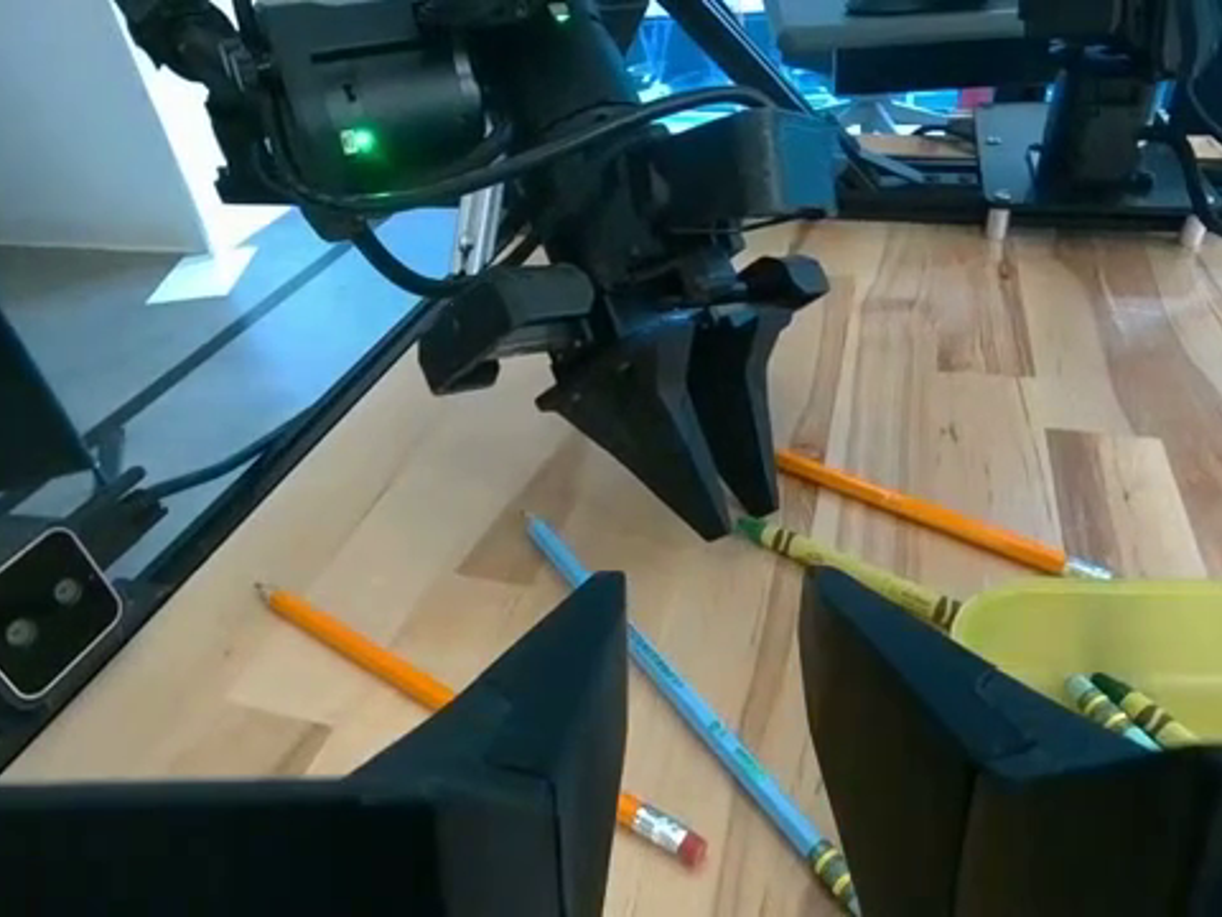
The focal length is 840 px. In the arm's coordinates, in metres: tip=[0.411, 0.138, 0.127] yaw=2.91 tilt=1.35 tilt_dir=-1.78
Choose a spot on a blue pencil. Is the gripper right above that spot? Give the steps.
Blue pencil: pixel (787, 824)
Where the gripper would land: below the image
Gap right in the image ≈ 0.019 m
Gap up in the image ≈ 0.050 m
Image right, in the arm's axes = (cos(yaw), sin(yaw)) = (cos(2.91), sin(2.91)) = (-0.973, 0.230)
Image up, in the arm's axes = (-sin(yaw), cos(yaw)) = (-0.230, -0.973)
Move = gap right * image right + gap up * image up = 0.019 * (-0.973, 0.230) + 0.050 * (-0.230, -0.973) = (-0.030, -0.044) m
Goal = tip + move = (0.411, 0.138) + (-0.030, -0.044) = (0.381, 0.094) m
Length of the move = sqrt((-0.030)^2 + (-0.044)^2) = 0.053 m
Lined up (within 0.02 m)? 0.053 >= 0.02, so no
